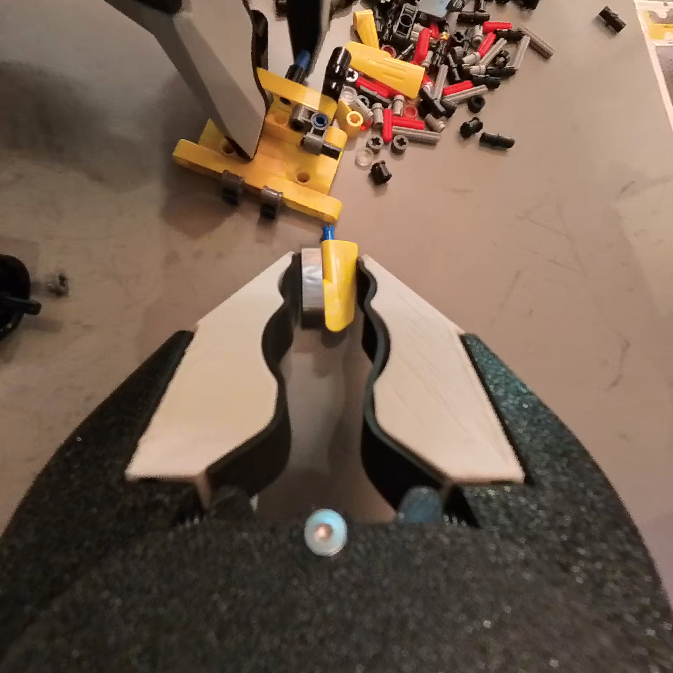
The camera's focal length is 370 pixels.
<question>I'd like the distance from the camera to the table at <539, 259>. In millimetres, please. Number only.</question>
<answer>174</answer>
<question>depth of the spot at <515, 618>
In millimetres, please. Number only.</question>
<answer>49</answer>
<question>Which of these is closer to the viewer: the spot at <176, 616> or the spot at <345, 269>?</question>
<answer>spot at <176, 616></answer>
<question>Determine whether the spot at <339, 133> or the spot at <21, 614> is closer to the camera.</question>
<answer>spot at <21, 614></answer>
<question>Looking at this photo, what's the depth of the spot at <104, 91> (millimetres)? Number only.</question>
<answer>144</answer>
